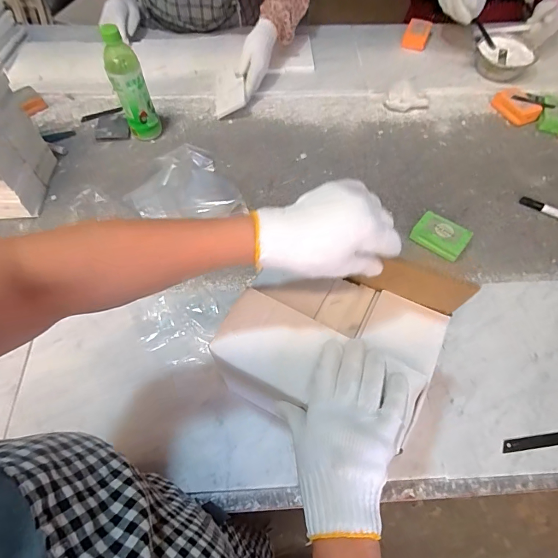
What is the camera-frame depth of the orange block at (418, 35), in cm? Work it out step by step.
Opposite edges: (421, 19), (411, 50)
Real span parallel to the image plane ≈ 8.9 cm
Apparent span = √((421 - 411)² + (50 - 19)²) = 33 px
Focal length ≈ 360 px
Distance from the camera = focal length · real span / apparent span = 360 · 8.9 / 33 = 97.1 cm
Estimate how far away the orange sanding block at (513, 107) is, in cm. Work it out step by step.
Opposite edges: (496, 92), (535, 121)
Real span parallel to the image plane ≈ 11.6 cm
Apparent span = √((535 - 496)² + (121 - 92)²) = 49 px
Distance from the camera = focal length · real span / apparent span = 360 · 11.6 / 49 = 85.2 cm
